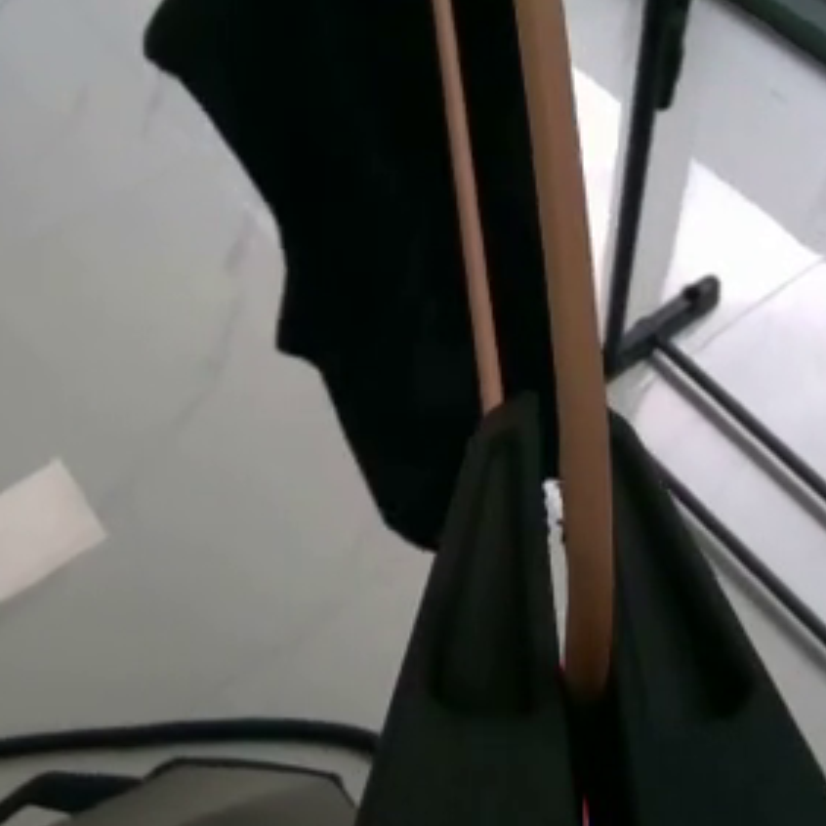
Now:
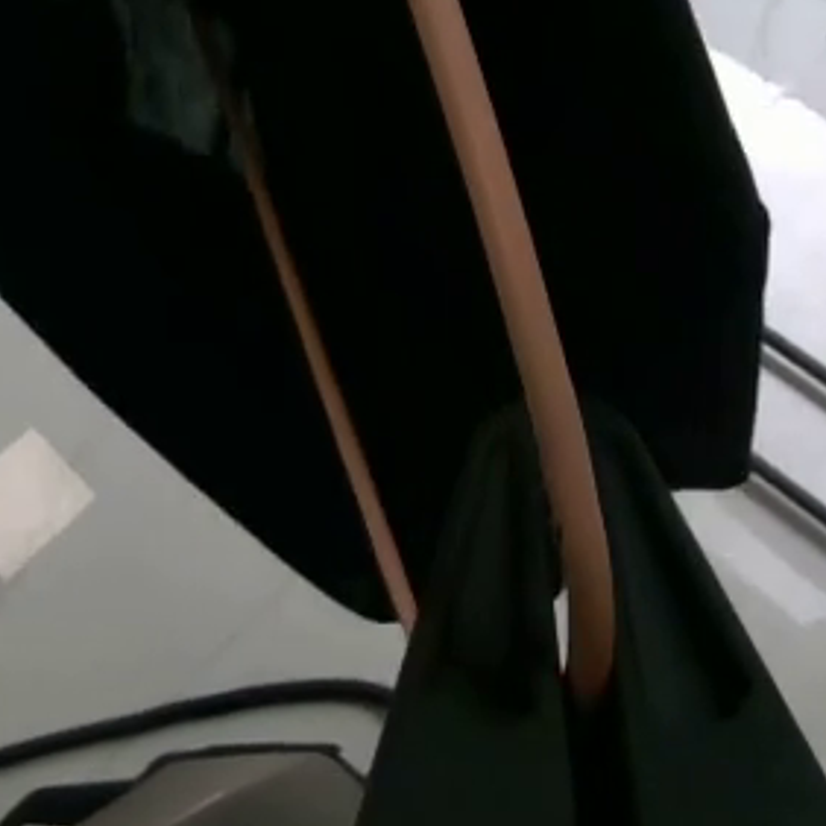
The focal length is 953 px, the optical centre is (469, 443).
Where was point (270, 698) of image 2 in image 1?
[273, 733]
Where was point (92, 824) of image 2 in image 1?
[93, 814]
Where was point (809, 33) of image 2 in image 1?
out of view
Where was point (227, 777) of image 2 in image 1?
[233, 787]
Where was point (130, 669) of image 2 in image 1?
[143, 682]
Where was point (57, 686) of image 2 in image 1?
[70, 688]
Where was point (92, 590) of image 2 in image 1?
[121, 602]
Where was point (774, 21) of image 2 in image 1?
out of view
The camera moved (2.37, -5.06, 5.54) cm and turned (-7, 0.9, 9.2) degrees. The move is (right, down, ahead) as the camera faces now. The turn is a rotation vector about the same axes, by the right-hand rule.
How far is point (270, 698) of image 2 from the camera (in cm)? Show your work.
Match in image 1: (273, 733)
Lens distortion: small
Corrected for the turn = (273, 733) rotated by (7, -0.9, -9.2) degrees = (302, 639)
Shift in y = 639 - 698 = -59 px
Pixels from centre = 639 - 443 = 196 px
Depth = (focal length × move down - pixels from centre × move ahead) / shift = (953 × (-5.06) - 196 × 5.54) / (-59) = (-4822.18 - 1085.84) / (-59) = -5908.02 / (-59) = 100.1 cm
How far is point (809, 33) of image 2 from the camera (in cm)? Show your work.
Match in image 1: out of view, so can't triangulate
Estimated depth ≈ 123.1 cm
